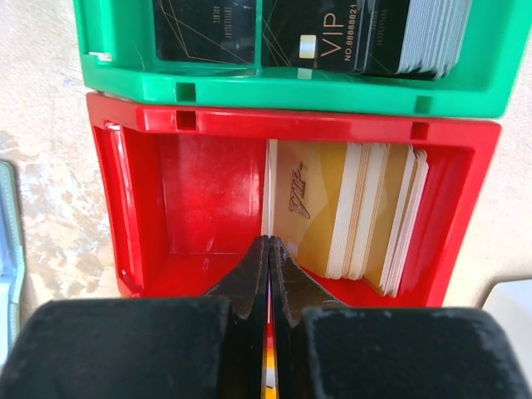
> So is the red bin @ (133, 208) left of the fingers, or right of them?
Going by the photo, left.
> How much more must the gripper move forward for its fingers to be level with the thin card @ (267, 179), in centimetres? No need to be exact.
About 6 centimetres, forward only.
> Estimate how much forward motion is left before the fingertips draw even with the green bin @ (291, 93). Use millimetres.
26 millimetres from the fingertips.
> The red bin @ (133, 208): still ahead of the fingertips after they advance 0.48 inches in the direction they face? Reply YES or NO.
YES
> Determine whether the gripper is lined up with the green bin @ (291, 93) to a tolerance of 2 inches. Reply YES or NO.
NO
